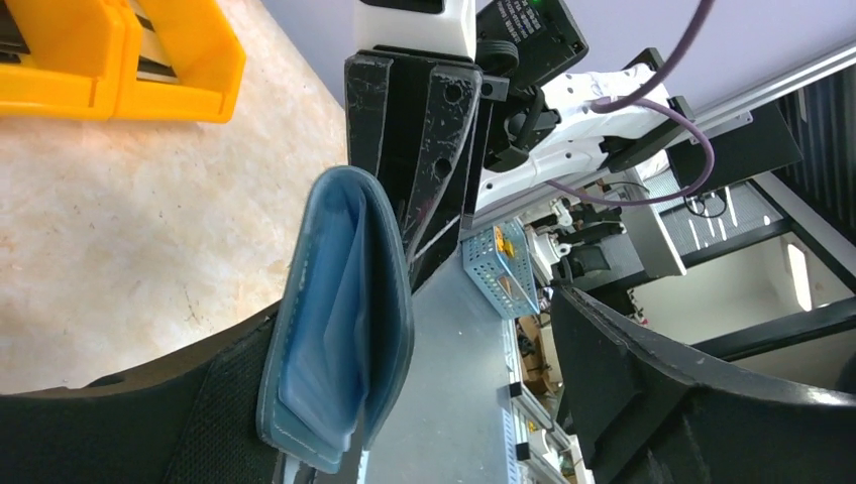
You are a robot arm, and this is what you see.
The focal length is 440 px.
Question: from the fingertips, is the orange divided bin near <61, 85> under 20 cm away
Return JSON.
Answer: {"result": false}

